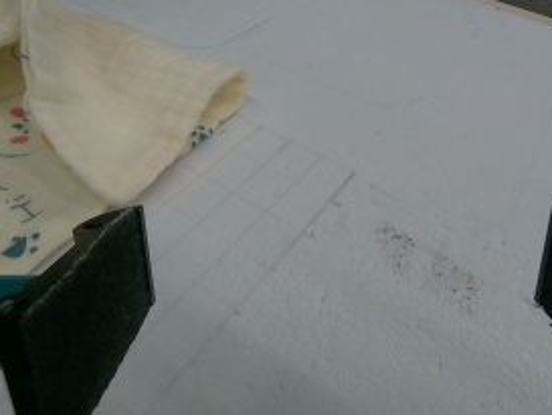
**Camera-to-pixel [233, 45] range? A rough figure will do.**
around 30 centimetres

**How much distance separates the camera from pixel [447, 59]? A rough figure will do.**
around 30 centimetres

**How far does pixel [518, 215] lie from the point of view of this shot? A rough figure will do.**
around 20 centimetres

**What's nearer the camera in this picture, pixel [146, 209] or pixel [338, 401]?**
pixel [338, 401]

**Does the gap between the lens and pixel [455, 260] exceed 40 centimetres? Yes or no?**
no

**Compute the depth of pixel [166, 13] in camera coordinates. A rough figure will do.**
around 33 centimetres

**Quick check: how far is pixel [455, 260] from pixel [338, 401]? A rough figure will do.**
around 8 centimetres

**I'd like to know the distance between pixel [146, 209] and pixel [518, 215]. A rough figure will do.**
around 17 centimetres

